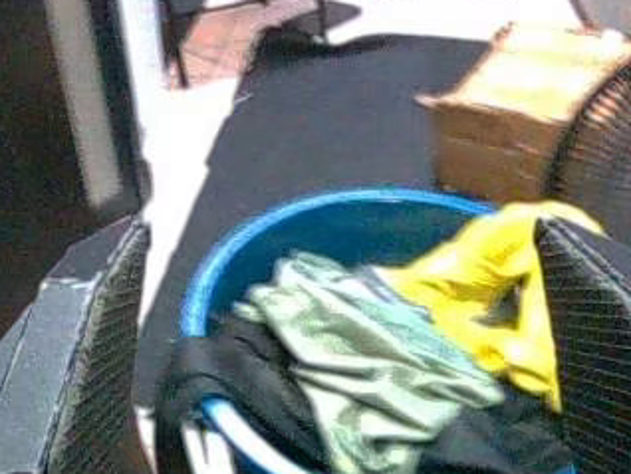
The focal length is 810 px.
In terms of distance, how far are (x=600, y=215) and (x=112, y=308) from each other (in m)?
0.732

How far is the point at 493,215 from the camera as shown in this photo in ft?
2.164

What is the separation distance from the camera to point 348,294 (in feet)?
2.065

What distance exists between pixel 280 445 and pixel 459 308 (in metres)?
0.191

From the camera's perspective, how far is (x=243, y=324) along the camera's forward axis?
62.3 centimetres

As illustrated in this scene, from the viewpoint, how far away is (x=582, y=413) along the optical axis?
0.329 ft

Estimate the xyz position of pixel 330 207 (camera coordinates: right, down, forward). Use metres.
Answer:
(0.012, -0.026, 0.690)

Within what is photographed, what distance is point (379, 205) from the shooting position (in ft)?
2.275

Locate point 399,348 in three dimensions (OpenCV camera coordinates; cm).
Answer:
(5.9, 7.8, 60.7)

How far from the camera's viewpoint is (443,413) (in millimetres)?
577

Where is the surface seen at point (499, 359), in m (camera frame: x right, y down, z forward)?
(0.133, 0.089, 0.628)

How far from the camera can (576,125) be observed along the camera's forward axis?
0.749m

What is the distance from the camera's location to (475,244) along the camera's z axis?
64.7 centimetres

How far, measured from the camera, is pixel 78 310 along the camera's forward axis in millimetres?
85
